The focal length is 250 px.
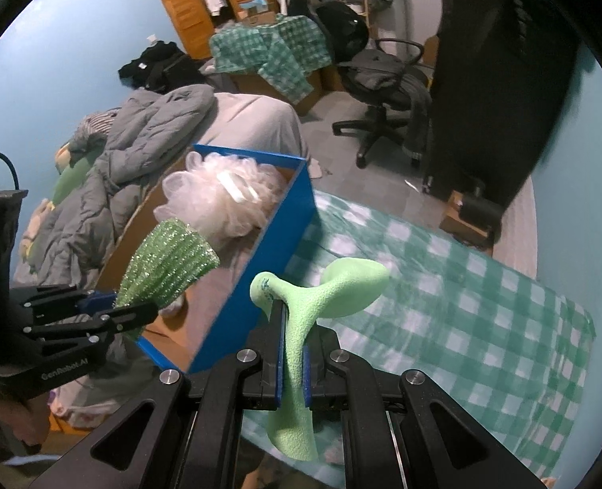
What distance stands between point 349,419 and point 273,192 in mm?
323

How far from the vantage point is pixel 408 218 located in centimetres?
116.0

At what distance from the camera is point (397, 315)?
30.4 cm

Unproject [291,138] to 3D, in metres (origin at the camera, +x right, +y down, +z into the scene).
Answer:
(-0.044, -0.547, 1.189)

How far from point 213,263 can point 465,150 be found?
1.082 meters

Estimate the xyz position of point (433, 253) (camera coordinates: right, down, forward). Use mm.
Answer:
(198, 13, 332)

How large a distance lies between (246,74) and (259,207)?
168.0 cm

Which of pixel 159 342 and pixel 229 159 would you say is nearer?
pixel 159 342

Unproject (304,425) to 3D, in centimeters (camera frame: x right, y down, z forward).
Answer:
(0.2, 7.6, 8.4)

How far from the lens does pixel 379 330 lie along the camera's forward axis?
0.300m

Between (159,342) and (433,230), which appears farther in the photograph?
(433,230)

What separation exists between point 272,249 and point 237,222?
0.061 metres

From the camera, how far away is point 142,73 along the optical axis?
4.212 feet

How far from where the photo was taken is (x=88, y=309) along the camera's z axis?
0.446ft

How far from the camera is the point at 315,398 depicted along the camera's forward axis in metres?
0.067

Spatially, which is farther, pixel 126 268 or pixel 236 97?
pixel 236 97

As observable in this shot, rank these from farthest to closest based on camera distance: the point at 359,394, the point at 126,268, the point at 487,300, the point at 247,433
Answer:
the point at 126,268
the point at 487,300
the point at 247,433
the point at 359,394

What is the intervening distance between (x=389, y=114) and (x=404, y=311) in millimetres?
1548

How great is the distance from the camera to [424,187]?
1.201 m

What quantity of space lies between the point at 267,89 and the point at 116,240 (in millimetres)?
1433

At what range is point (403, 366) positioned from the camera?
270mm

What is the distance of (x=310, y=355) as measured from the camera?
0.273 ft

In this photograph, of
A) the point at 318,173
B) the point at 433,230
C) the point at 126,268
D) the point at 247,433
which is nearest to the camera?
the point at 247,433
